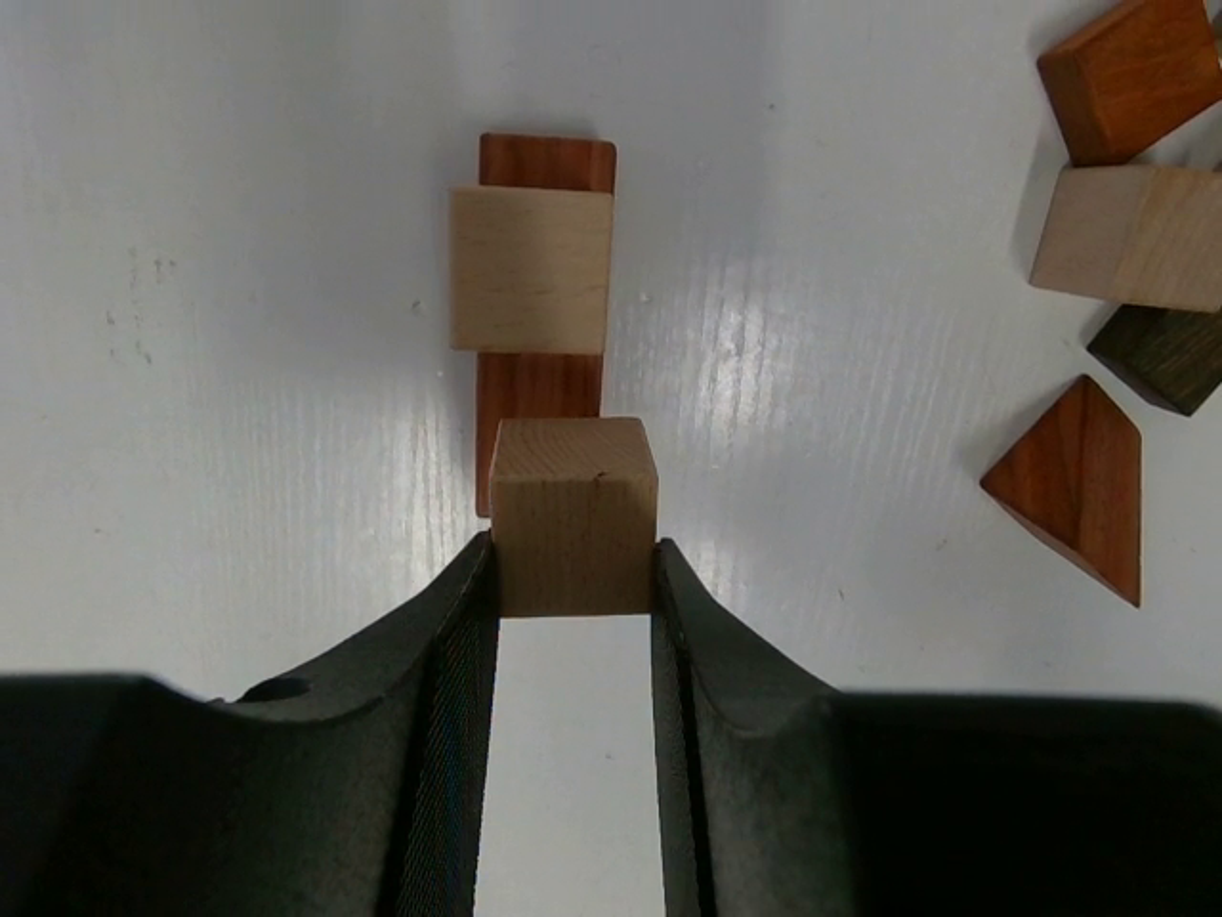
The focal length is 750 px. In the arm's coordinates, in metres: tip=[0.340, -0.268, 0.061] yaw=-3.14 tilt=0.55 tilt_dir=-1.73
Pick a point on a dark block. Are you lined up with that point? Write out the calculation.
Dark block: at (1165, 358)
Going straight down, the gripper lands at: (578, 552)
Gap right in the image ≈ 0.155 m
Gap up in the image ≈ 0.030 m
Image right, in the arm's axes = (cos(yaw), sin(yaw)) = (cos(-3.14), sin(-3.14)) = (-1.000, -0.002)
Image up, in the arm's axes = (-sin(yaw), cos(yaw)) = (0.002, -1.000)
Move = gap right * image right + gap up * image up = 0.155 * (-1.000, -0.002) + 0.030 * (0.002, -1.000) = (-0.155, -0.030) m
Target = tip + move = (0.340, -0.268) + (-0.155, -0.030) = (0.185, -0.298) m
Distance to move = sqrt((-0.155)^2 + (-0.030)^2) = 0.158 m
Lined up (within 0.02 m)? 0.158 >= 0.02, so no
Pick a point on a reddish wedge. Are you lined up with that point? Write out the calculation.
Reddish wedge: at (1074, 482)
Going straight down, the gripper lands at: (578, 552)
Gap right in the image ≈ 0.129 m
Gap up in the image ≈ 0.000 m
Image right, in the arm's axes = (cos(yaw), sin(yaw)) = (cos(-3.14), sin(-3.14)) = (-1.000, -0.002)
Image up, in the arm's axes = (-sin(yaw), cos(yaw)) = (0.002, -1.000)
Move = gap right * image right + gap up * image up = 0.129 * (-1.000, -0.002) + 0.000 * (0.002, -1.000) = (-0.129, 0.000) m
Target = tip + move = (0.340, -0.268) + (-0.129, 0.000) = (0.211, -0.268) m
Distance to move = sqrt((-0.129)^2 + 0.000^2) = 0.129 m
Lined up (within 0.02 m)? 0.129 >= 0.02, so no
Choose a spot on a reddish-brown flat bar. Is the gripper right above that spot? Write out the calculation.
Reddish-brown flat bar: at (535, 392)
Going straight down, the gripper lands at: (578, 552)
Gap right in the image ≈ -0.008 m
Gap up in the image ≈ 0.024 m
Image right, in the arm's axes = (cos(yaw), sin(yaw)) = (cos(-3.14), sin(-3.14)) = (-1.000, -0.002)
Image up, in the arm's axes = (-sin(yaw), cos(yaw)) = (0.002, -1.000)
Move = gap right * image right + gap up * image up = -0.008 * (-1.000, -0.002) + 0.024 * (0.002, -1.000) = (0.008, -0.024) m
Target = tip + move = (0.340, -0.268) + (0.008, -0.024) = (0.348, -0.292) m
Distance to move = sqrt(0.008^2 + (-0.024)^2) = 0.025 m
Lined up (within 0.02 m)? 0.025 >= 0.02, so no
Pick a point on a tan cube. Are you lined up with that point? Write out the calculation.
Tan cube: at (531, 268)
Going straight down, the gripper lands at: (578, 552)
Gap right in the image ≈ -0.008 m
Gap up in the image ≈ 0.055 m
Image right, in the arm's axes = (cos(yaw), sin(yaw)) = (cos(-3.14), sin(-3.14)) = (-1.000, -0.002)
Image up, in the arm's axes = (-sin(yaw), cos(yaw)) = (0.002, -1.000)
Move = gap right * image right + gap up * image up = -0.008 * (-1.000, -0.002) + 0.055 * (0.002, -1.000) = (0.008, -0.055) m
Target = tip + move = (0.340, -0.268) + (0.008, -0.055) = (0.348, -0.323) m
Distance to move = sqrt(0.008^2 + (-0.055)^2) = 0.056 m
Lined up (within 0.02 m)? 0.056 >= 0.02, so no
